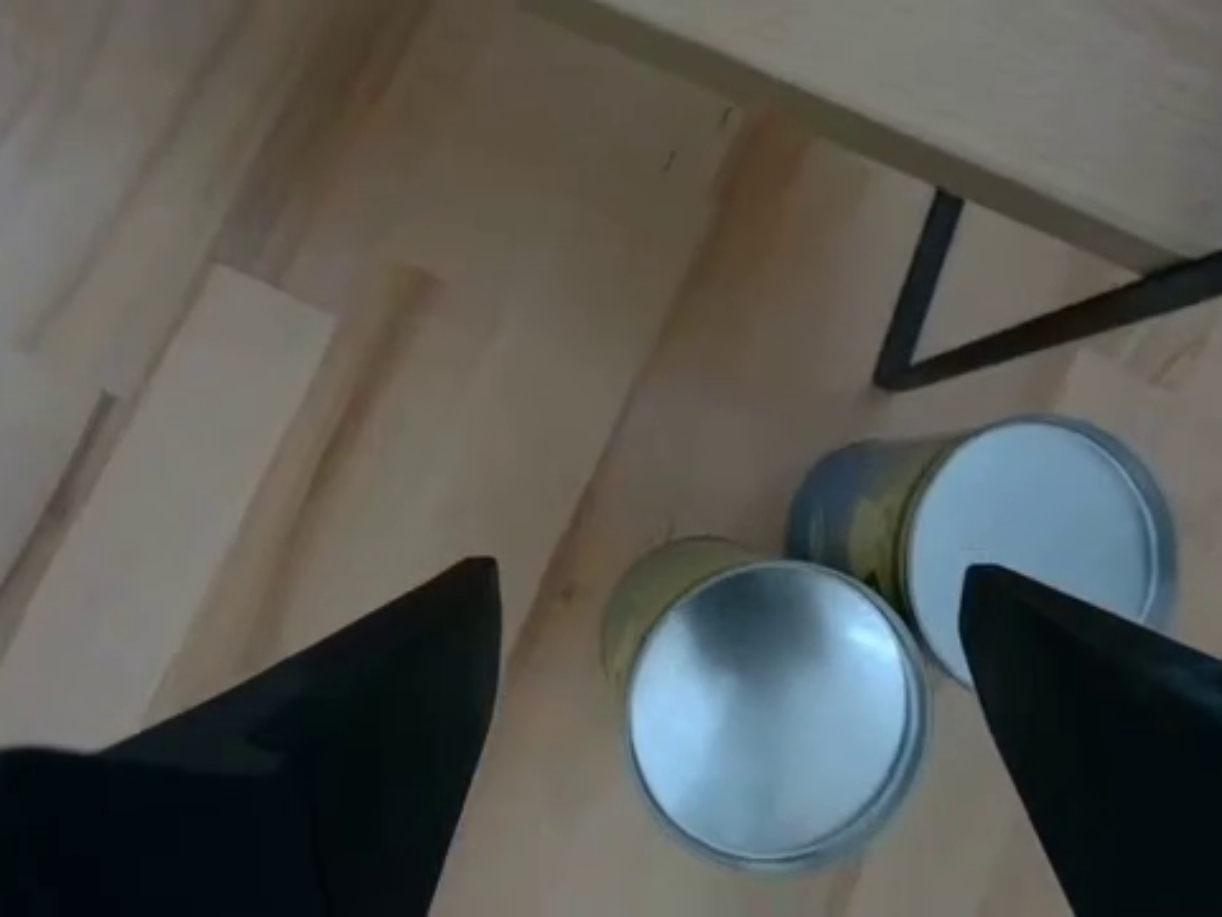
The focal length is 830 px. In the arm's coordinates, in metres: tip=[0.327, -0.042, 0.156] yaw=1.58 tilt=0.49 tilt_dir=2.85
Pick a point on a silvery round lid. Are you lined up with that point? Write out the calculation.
Silvery round lid: pixel (1039, 505)
Spot straight below the gripper: (668, 590)
Error right in the image ≈ 0.085 m
Error up in the image ≈ 0.018 m
Image right, in the arm's axes = (cos(yaw), sin(yaw)) = (cos(1.58), sin(1.58)) = (-0.009, 1.000)
Image up, in the arm's axes = (-sin(yaw), cos(yaw)) = (-1.000, -0.009)
Move = error right × image right + error up × image up = 0.085 × (-0.009, 1.000) + 0.018 × (-1.000, -0.009) = (-0.019, 0.085) m
New position = tip + move = (0.327, -0.042) + (-0.019, 0.085) = (0.308, 0.043) m
Length of the move = √((-0.019)² + 0.085²) = 0.087 m
Lined up (within 0.02 m)? 0.087 ≥ 0.02, so no
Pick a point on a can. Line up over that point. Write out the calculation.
Can: pixel (762, 663)
Spot straight below the gripper: (668, 590)
Error right in the image ≈ 0.020 m
Error up in the image ≈ -0.016 m
Image right, in the arm's axes = (cos(yaw), sin(yaw)) = (cos(1.58), sin(1.58)) = (-0.009, 1.000)
Image up, in the arm's axes = (-sin(yaw), cos(yaw)) = (-1.000, -0.009)
Move = error right × image right + error up × image up = 0.020 × (-0.009, 1.000) + (-0.016) × (-1.000, -0.009) = (0.016, 0.020) m
New position = tip + move = (0.327, -0.042) + (0.016, 0.020) = (0.343, -0.022) m
Length of the move = √(0.016² + 0.020²) = 0.026 m
Lined up before the move (within 0.02 m)? 0.026 ≥ 0.02, so no
